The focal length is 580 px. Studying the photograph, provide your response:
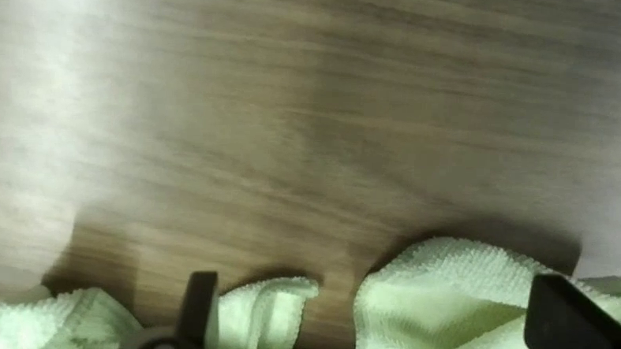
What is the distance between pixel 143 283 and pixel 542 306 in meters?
0.16

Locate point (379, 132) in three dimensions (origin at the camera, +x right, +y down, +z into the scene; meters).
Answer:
(0.028, -0.017, 0.238)

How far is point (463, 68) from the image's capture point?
23.3 cm

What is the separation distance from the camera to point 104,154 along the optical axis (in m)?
0.23

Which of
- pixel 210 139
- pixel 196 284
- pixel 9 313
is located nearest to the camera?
pixel 196 284

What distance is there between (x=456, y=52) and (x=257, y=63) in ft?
0.25

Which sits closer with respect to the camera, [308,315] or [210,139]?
[210,139]

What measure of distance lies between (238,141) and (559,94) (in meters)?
0.13

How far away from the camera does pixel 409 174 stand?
24.4cm

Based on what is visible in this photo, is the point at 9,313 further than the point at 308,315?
No

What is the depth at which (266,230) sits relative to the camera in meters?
0.24

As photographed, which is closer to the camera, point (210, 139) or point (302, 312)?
point (210, 139)

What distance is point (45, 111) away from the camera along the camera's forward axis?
22.3cm

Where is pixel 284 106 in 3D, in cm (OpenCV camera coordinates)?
(-1.1, -2.7, 23.1)

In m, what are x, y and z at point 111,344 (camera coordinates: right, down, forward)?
(-0.081, 0.069, 0.225)

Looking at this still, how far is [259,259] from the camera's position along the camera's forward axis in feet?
0.82

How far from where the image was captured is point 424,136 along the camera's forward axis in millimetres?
240

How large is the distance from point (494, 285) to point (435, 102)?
0.08m

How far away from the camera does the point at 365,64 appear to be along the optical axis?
0.23 metres

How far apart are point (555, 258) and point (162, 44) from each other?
0.19 meters

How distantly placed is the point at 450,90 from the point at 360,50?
3.9cm

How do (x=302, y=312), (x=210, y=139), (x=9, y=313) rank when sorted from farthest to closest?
(x=302, y=312) > (x=210, y=139) > (x=9, y=313)

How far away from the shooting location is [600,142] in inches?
9.71
